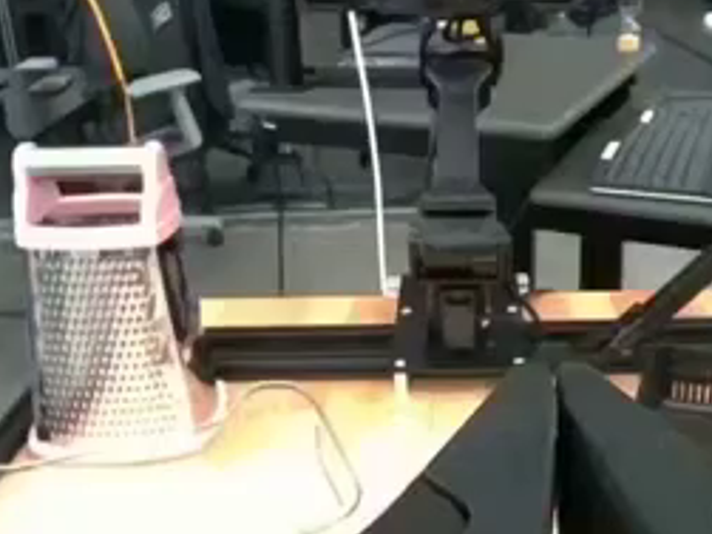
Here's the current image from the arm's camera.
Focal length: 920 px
is pixel x=628, y=191 behind pixel x=307, y=186 depth-wise
No
Estimate how far from the lens pixel x=659, y=183 is. Tell me briefly.
About 1049 mm.
How much distance separates the camera from pixel x=438, y=515? Tell me briefly.
I'd estimate 68 mm.
Distance between pixel x=307, y=186 and pixel x=438, y=515 please
Tell me briefly.
I'd say 3484 mm.
What is the depth separation between pixel x=597, y=364 and pixel x=211, y=9, the farther of the two? Tell me briefly.
About 2381 mm.
